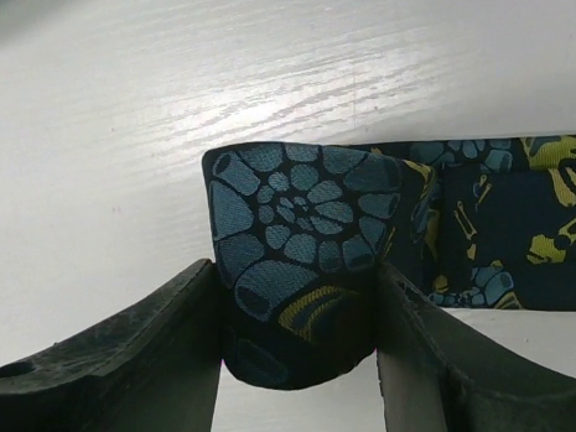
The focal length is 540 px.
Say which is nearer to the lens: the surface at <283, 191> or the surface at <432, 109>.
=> surface at <283, 191>
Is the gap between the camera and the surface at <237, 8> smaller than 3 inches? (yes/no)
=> No
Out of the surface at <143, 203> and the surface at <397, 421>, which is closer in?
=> surface at <397, 421>
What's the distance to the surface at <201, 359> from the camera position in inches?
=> 4.6
